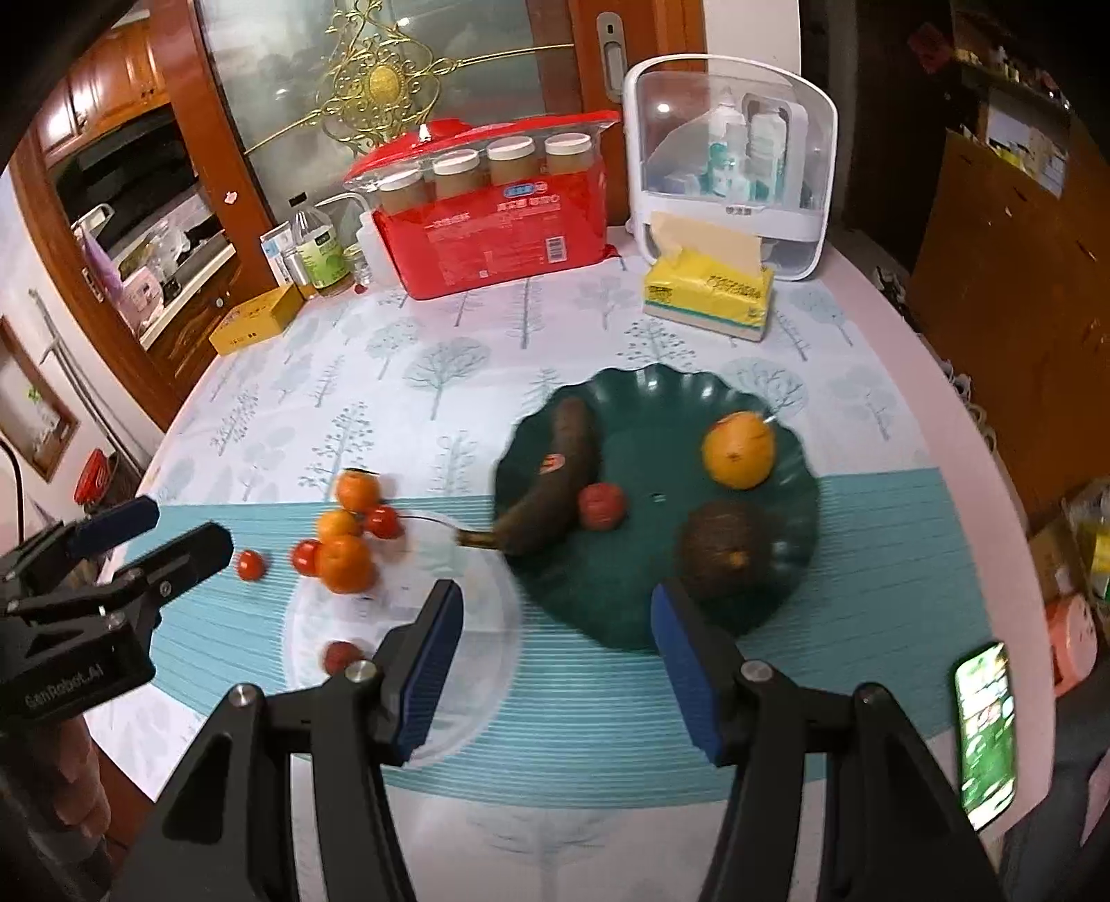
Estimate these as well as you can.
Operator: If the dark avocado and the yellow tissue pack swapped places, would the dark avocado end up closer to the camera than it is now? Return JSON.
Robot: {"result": "no"}
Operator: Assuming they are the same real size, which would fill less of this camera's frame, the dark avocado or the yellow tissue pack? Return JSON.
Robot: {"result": "the yellow tissue pack"}
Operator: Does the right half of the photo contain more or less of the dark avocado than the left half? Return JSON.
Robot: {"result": "more"}
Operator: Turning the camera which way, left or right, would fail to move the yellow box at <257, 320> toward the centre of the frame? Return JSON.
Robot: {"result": "right"}
